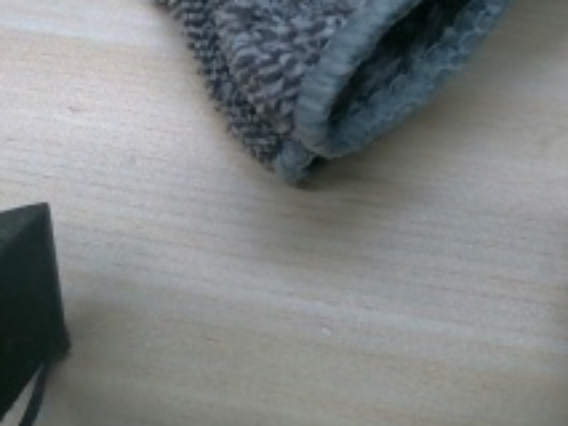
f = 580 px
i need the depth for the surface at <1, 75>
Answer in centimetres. I'd estimate 12.0 cm.
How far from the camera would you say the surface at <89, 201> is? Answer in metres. 0.108 m from the camera.
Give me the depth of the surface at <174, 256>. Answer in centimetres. The surface at <174, 256> sits about 10.3 cm away.
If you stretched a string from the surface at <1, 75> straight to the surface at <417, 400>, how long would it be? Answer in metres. About 0.103 m apart.
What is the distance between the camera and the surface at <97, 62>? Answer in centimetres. Maybe 12.1 cm.
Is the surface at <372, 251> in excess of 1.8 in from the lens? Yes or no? yes
